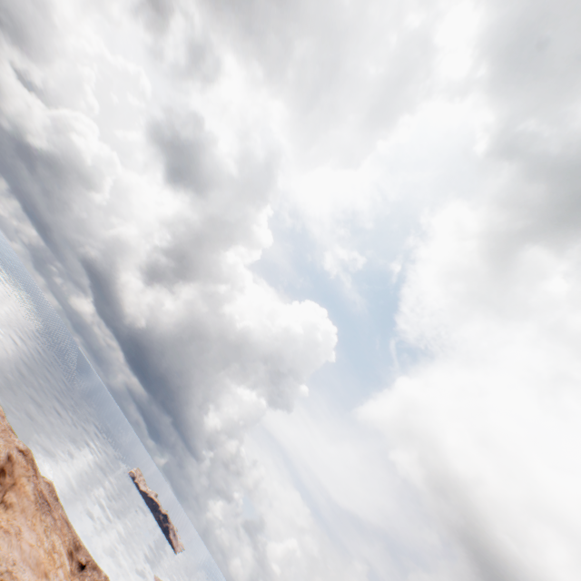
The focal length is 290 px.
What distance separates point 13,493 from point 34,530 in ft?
13.6

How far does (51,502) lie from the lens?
105 ft

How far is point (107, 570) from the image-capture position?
62.9m

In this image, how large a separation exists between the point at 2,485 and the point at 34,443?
188 ft

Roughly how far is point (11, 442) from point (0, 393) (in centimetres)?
5619

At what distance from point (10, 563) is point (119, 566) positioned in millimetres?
71512

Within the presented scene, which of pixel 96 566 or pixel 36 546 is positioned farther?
pixel 96 566

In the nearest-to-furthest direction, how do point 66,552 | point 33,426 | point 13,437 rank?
1. point 13,437
2. point 66,552
3. point 33,426

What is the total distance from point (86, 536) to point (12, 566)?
5995 centimetres

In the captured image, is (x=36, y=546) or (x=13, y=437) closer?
(x=36, y=546)

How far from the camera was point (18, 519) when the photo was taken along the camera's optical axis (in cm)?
2408

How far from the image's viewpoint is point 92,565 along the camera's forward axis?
36.4 m

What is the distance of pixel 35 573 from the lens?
22734mm

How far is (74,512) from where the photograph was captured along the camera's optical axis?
2544 inches

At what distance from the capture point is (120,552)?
7581cm

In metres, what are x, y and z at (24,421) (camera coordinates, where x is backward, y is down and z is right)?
(-67.50, 30.48, -61.91)

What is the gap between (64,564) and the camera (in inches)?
1088

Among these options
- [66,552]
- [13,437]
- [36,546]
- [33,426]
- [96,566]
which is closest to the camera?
[36,546]

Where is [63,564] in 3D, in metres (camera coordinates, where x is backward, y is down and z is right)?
(-27.48, 25.90, -21.52)

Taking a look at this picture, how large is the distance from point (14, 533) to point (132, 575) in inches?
3057

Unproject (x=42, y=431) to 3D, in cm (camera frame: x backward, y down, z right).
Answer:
(-7419, 3605, -6341)

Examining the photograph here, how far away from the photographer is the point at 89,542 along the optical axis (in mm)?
62750
